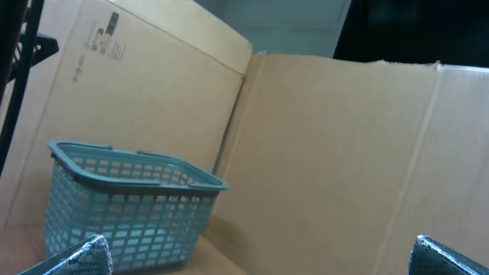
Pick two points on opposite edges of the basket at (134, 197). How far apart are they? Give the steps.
Real size ≈ 39.8 cm
Edges: (49, 199), (205, 223)
Size in the image = √((205 − 49)² + (223 − 199)²) = 158 px
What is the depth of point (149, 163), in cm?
100.9
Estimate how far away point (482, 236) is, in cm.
62.9
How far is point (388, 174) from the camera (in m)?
0.787
